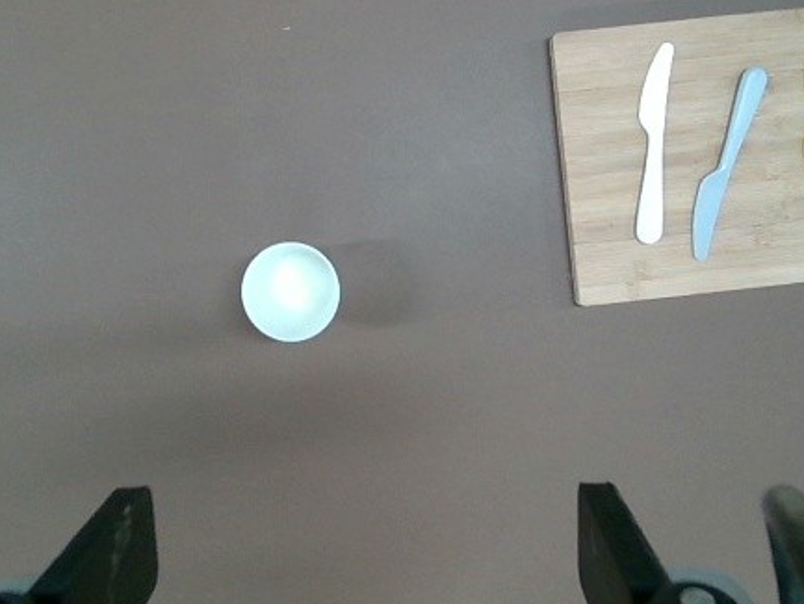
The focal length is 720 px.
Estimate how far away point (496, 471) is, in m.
0.64
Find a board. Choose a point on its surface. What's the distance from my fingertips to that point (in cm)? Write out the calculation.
Where the fingertips would meet: at (365, 495), depth ≈ 16.4 cm
Board: at (749, 175), depth ≈ 61.9 cm
Ahead = object depth − fingertip depth = 61.9 − 16.4 = 45.5 cm
Right of the fingertips ≈ 30.2 cm
Down from the fingertips ≈ -11.0 cm
Distance = √(ahead² + right² + down²) = √(45.5² + 30.2² + (-11.0)²) = 55.7 cm
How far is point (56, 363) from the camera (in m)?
0.63
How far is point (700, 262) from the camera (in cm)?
62.2
